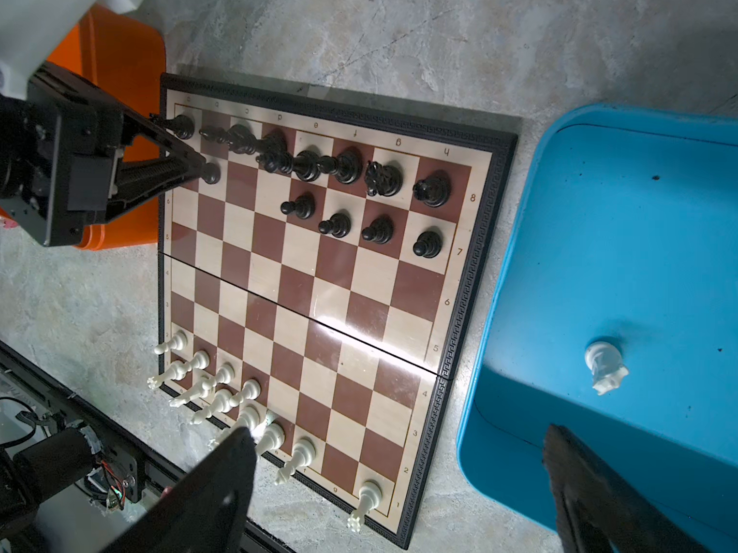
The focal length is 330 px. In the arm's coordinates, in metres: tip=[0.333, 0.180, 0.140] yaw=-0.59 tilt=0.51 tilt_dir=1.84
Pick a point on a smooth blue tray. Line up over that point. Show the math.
Smooth blue tray: pixel (663, 199)
Where the gripper would land: (467, 319)
Gap right in the image ≈ 0.094 m
Gap up in the image ≈ 0.068 m
Image right, in the arm's axes = (cos(yaw), sin(yaw)) = (cos(-0.59), sin(-0.59)) = (0.831, -0.556)
Image up, in the arm's axes = (-sin(yaw), cos(yaw)) = (0.556, 0.831)
Move = gap right · image right + gap up · image up = 0.094 · (0.831, -0.556) + 0.068 · (0.556, 0.831) = (0.116, 0.004) m
New position = tip + move = (0.333, 0.180) + (0.116, 0.004) = (0.449, 0.184) m
Length of the move = √(0.116² + 0.004²) = 0.116 m
Already lined up (within 0.02 m)? 0.116 ≥ 0.02, so no
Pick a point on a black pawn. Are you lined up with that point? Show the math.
Black pawn: pixel (428, 243)
Where the gripper would land: (467, 319)
Gap right in the image ≈ -0.022 m
Gap up in the image ≈ 0.044 m
Image right, in the arm's axes = (cos(yaw), sin(yaw)) = (cos(-0.59), sin(-0.59)) = (0.831, -0.556)
Image up, in the arm's axes = (-sin(yaw), cos(yaw)) = (0.556, 0.831)
Move = gap right · image right + gap up · image up = -0.022 · (0.831, -0.556) + 0.044 · (0.556, 0.831) = (0.006, 0.049) m
New position = tip + move = (0.333, 0.180) + (0.006, 0.049) = (0.339, 0.229) m
Length of the move = √(0.006² + 0.049²) = 0.049 m
Lined up (within 0.02 m)? 0.049 ≥ 0.02, so no
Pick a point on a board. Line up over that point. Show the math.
Board: pixel (332, 318)
Where the gripper would land: (467, 319)
Gap right in the image ≈ -0.100 m
Gap up in the image ≈ -0.011 m
Image right, in the arm's axes = (cos(yaw), sin(yaw)) = (cos(-0.59), sin(-0.59)) = (0.831, -0.556)
Image up, in the arm's axes = (-sin(yaw), cos(yaw)) = (0.556, 0.831)
Move = gap right · image right + gap up · image up = -0.100 · (0.831, -0.556) + (-0.011) · (0.556, 0.831) = (-0.089, 0.046) m
New position = tip + move = (0.333, 0.180) + (-0.089, 0.046) = (0.244, 0.226) m
Length of the move = √((-0.089)² + 0.046²) = 0.100 m
Already lined up (within 0.02 m)? 0.100 ≥ 0.02, so no
